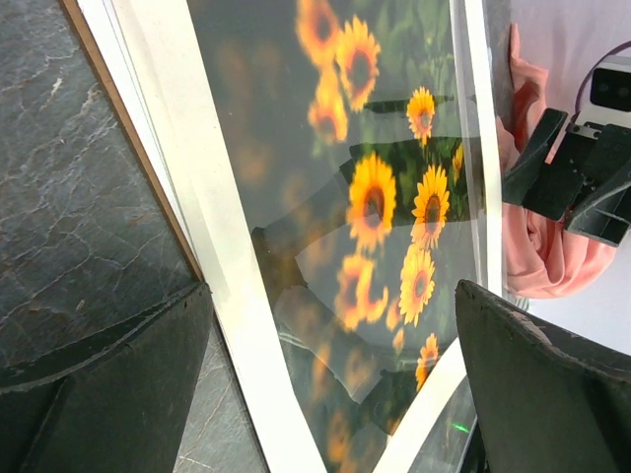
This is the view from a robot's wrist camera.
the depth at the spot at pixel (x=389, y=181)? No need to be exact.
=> It's about 0.26 m away.
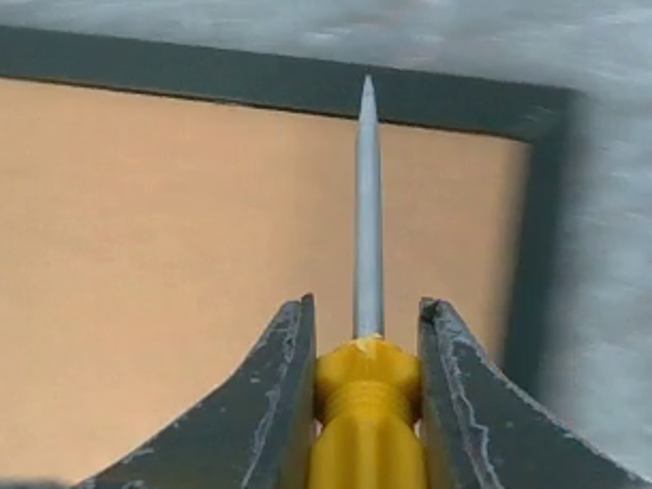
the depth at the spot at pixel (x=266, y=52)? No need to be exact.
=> It's about 0.34 m away.
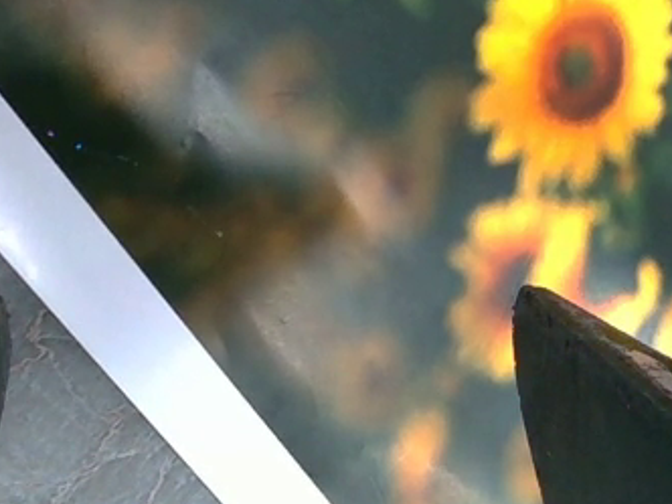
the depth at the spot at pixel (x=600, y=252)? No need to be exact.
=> It's about 0.21 m away.
